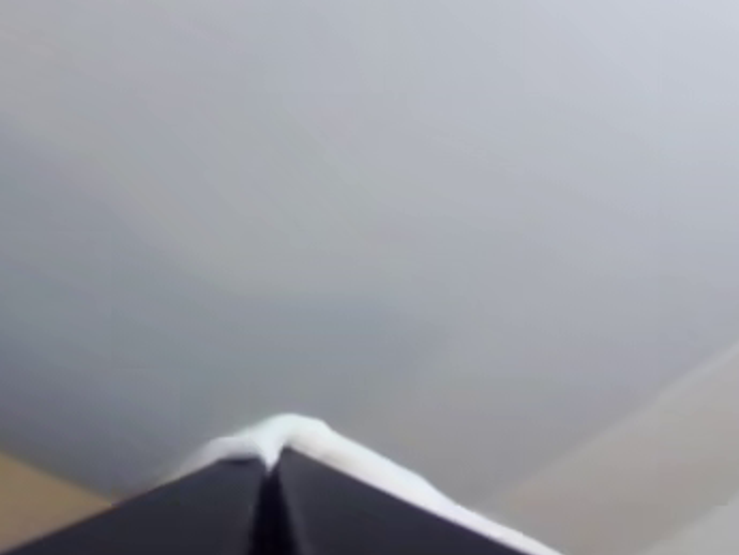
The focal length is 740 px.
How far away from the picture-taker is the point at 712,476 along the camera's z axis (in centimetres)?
161.9

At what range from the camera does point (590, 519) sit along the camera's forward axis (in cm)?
153.9

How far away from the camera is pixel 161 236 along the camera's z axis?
2.278 feet

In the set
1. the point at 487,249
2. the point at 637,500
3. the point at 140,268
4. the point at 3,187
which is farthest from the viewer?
the point at 637,500

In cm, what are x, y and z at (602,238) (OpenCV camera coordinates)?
(29.2, -4.7, 89.0)

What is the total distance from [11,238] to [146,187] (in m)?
0.14

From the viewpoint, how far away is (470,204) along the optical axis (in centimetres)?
78.6

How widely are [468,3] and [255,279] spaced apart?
356mm

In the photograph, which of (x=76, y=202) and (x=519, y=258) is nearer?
(x=76, y=202)

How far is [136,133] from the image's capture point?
0.61 m

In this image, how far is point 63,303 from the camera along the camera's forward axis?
0.71 meters

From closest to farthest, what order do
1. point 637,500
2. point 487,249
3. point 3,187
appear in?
point 3,187 → point 487,249 → point 637,500

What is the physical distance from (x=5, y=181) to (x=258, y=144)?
23.2cm

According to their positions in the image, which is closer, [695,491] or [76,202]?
[76,202]

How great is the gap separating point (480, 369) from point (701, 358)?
0.47 metres

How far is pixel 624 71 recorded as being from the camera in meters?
0.72

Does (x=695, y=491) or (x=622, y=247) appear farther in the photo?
(x=695, y=491)

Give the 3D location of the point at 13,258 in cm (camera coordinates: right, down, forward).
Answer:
(-34.1, -1.9, 65.4)

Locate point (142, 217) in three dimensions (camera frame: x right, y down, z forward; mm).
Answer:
(-213, -57, 673)

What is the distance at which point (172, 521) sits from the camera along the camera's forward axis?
67 millimetres

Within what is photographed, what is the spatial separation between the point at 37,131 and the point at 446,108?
0.38m

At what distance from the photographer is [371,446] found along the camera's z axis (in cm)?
106.1

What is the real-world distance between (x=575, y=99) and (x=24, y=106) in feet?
1.74
